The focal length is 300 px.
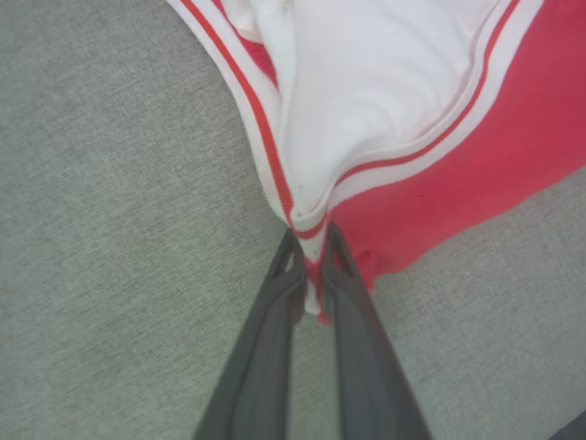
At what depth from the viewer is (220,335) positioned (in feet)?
0.454

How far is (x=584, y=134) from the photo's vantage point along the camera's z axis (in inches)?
5.22

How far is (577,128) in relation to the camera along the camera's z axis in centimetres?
13.2

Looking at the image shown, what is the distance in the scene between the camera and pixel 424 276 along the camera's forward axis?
139 millimetres

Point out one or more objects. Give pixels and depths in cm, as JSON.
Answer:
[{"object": "white sleeve", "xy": [375, 110], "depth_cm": 12.7}]

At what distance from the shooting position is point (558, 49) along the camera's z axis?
0.425ft

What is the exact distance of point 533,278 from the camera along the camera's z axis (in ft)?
0.462

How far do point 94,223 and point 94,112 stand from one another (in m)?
0.051

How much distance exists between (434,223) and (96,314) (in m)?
0.158

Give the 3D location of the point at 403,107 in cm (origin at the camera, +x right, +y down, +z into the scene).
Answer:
(5.0, -5.1, 12.9)

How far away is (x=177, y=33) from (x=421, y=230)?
0.149 metres

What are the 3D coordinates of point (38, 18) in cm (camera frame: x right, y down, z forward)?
(-12.5, -9.8, 14.7)

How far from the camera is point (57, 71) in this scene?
0.474 ft

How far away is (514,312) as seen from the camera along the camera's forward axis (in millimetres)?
142

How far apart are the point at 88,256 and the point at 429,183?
157mm
